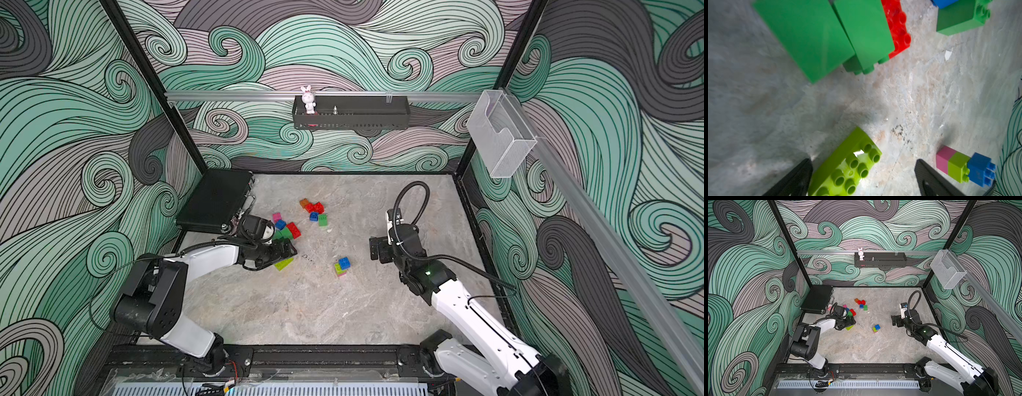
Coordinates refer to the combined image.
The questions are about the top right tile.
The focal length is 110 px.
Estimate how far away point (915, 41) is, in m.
0.135
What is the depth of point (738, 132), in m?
0.072
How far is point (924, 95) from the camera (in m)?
0.160
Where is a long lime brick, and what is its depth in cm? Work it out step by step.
Position in the image: (848, 166)
Edges: (829, 157), (858, 184)
Size in pixels = sqrt((858 - 829)^2 + (184 - 157)^2) = 40 px
Physical size ≈ 3.6 cm
Depth = focal length * physical size / size in pixels = 110 * 3.6 / 40 = 9.9 cm
